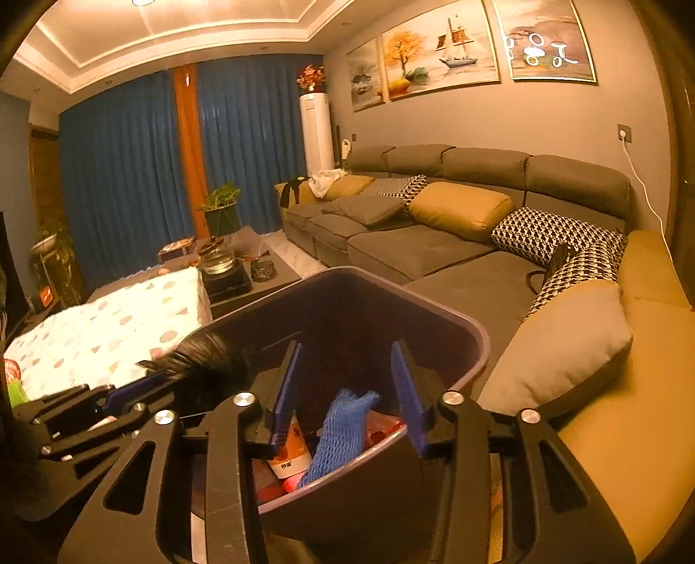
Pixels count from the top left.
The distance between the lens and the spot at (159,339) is 334 millimetres.
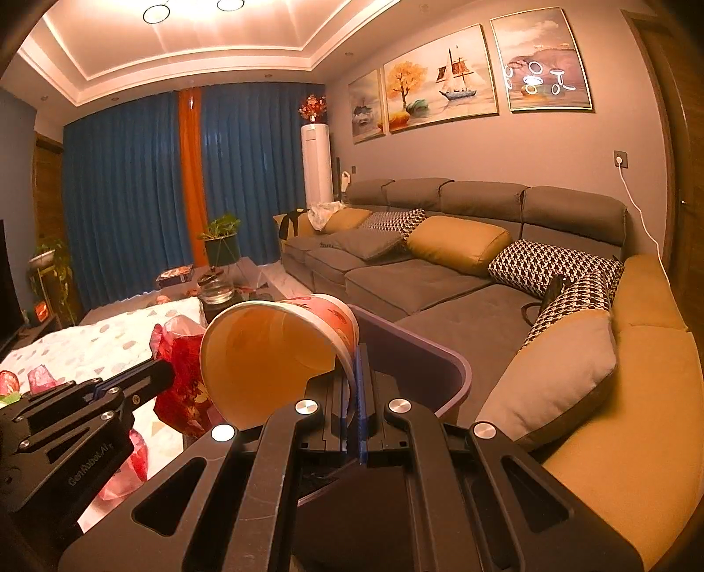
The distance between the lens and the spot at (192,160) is 2570 millimetres.
